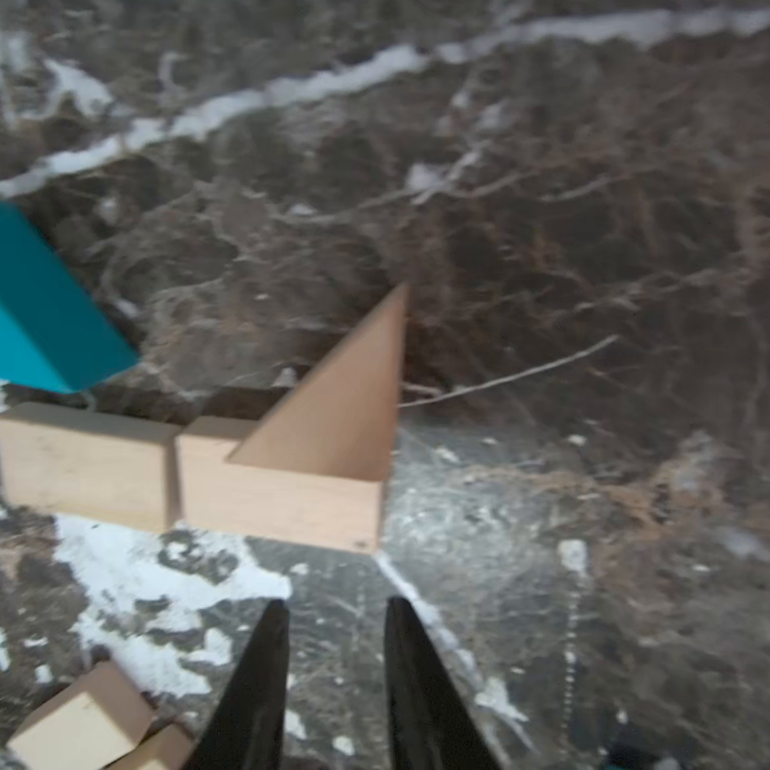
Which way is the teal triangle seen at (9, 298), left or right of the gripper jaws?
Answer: Left.
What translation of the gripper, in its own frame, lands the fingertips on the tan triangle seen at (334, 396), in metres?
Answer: Left 0.001 metres; up 0.038 metres; forward 0.025 metres.
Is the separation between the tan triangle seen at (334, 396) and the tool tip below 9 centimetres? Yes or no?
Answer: Yes.
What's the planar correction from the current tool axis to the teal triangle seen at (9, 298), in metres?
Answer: Left 0.084 metres; up 0.051 metres.
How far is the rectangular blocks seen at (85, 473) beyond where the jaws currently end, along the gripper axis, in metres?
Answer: 0.050 metres.
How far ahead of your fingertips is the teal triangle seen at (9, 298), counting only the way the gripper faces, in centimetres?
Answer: 4.7 centimetres.
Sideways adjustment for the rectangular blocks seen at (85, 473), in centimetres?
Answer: Left 7.9 centimetres.
